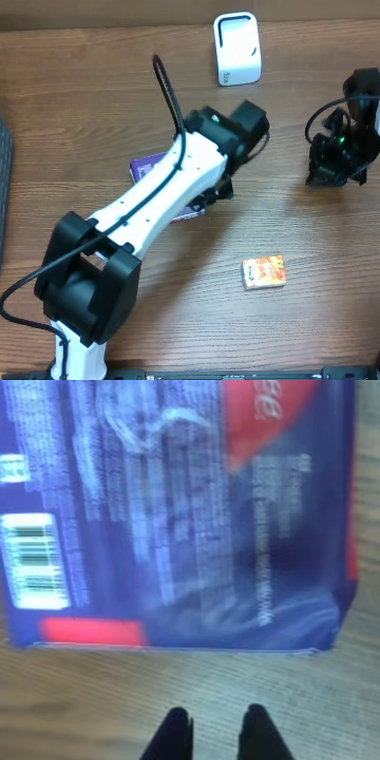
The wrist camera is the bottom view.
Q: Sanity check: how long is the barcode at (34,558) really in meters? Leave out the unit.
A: 0.032
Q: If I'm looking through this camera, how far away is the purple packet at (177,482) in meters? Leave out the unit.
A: 0.120
